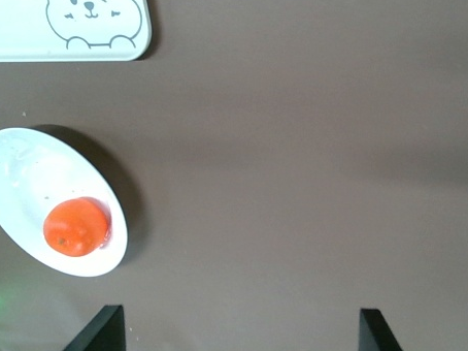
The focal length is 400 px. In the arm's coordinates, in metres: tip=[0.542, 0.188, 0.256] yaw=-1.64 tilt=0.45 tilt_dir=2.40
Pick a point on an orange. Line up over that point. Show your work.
Orange: pixel (76, 226)
Going straight down, the gripper lands at: (334, 116)
Error right in the picture ≈ -0.305 m
Error up in the picture ≈ -0.155 m
Picture right, in the arm's axes = (cos(yaw), sin(yaw)) = (cos(-1.64), sin(-1.64)) = (-0.069, -0.998)
Picture up, in the arm's axes = (-sin(yaw), cos(yaw)) = (0.998, -0.069)
Move = error right × picture right + error up × picture up = -0.305 × (-0.069, -0.998) + (-0.155) × (0.998, -0.069) = (-0.134, 0.315) m
Target = tip + move = (0.542, 0.188) + (-0.134, 0.315) = (0.408, 0.503) m
Distance to move = √((-0.134)² + 0.315²) = 0.342 m
Already lined up (within 0.02 m)? 0.342 ≥ 0.02, so no
